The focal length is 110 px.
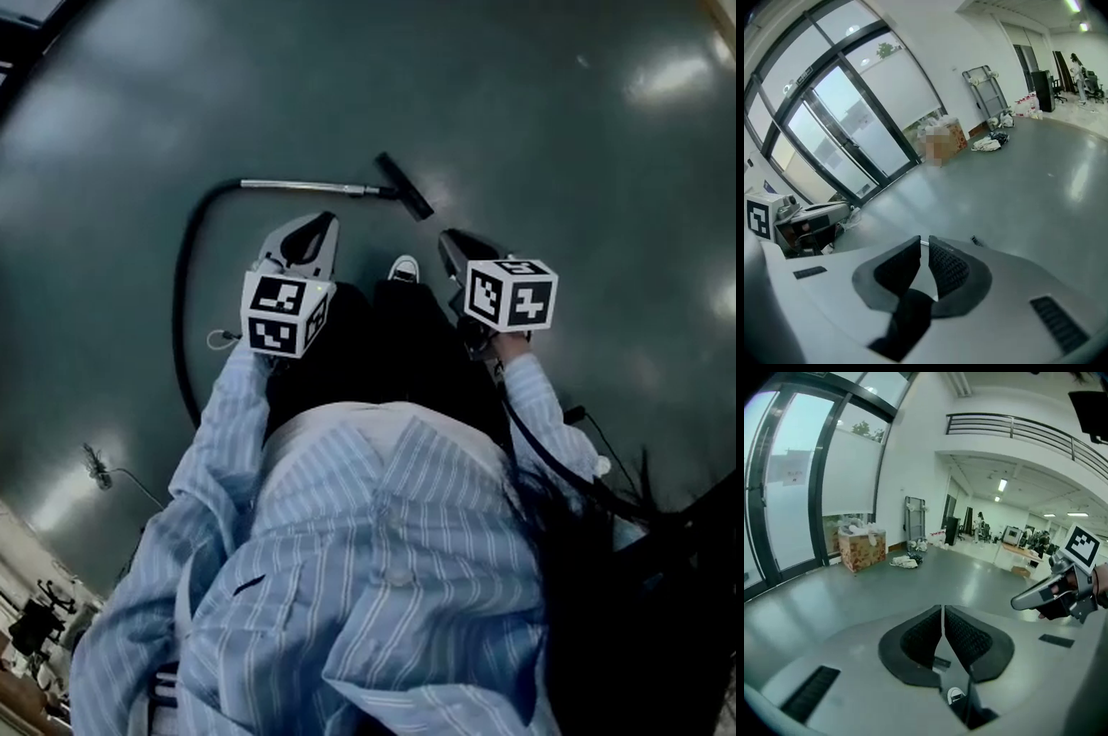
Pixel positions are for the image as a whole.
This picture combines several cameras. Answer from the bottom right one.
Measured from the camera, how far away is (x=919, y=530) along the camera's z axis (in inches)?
93.84

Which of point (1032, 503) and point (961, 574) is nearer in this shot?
point (961, 574)

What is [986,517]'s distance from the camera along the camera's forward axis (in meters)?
5.643

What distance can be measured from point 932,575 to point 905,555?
29.12 inches

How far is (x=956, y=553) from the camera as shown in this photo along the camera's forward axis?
244.7 cm

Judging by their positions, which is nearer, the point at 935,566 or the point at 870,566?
the point at 870,566

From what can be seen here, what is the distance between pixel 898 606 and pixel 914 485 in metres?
2.106

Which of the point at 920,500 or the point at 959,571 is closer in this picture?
the point at 959,571

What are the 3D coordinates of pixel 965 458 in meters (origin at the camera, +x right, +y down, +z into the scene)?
(0.999, -2.681, 2.264)

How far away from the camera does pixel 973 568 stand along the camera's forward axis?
6.097ft

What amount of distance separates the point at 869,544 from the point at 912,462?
1.671 m

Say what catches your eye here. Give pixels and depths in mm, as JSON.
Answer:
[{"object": "cardboard box", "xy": [861, 549], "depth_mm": 1328}]

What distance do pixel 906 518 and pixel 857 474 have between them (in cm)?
108.0

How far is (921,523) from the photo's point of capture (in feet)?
7.763

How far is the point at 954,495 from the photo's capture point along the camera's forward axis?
4324 millimetres

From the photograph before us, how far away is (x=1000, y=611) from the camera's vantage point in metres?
0.943

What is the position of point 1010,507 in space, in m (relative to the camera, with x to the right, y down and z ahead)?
(4.926, -2.828, 4.867)

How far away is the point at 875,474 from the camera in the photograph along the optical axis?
1.460 m
